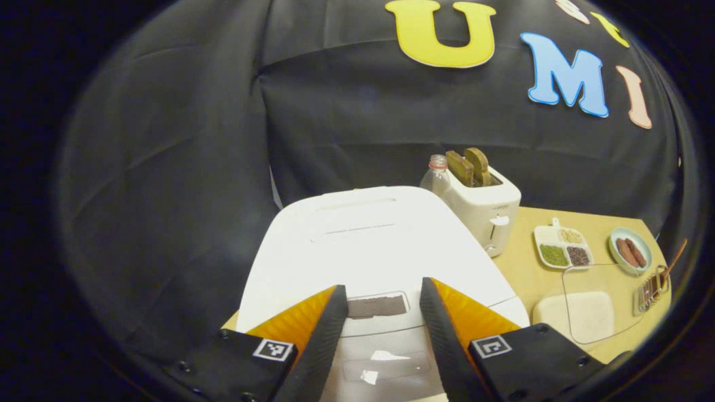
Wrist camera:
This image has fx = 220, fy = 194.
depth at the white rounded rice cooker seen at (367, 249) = 218 millimeters
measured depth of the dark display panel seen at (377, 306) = 154 millimeters
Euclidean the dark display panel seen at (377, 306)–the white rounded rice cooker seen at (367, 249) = 75 millimeters
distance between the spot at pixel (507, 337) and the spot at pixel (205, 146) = 850 millimeters
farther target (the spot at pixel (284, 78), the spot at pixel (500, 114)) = the spot at pixel (284, 78)
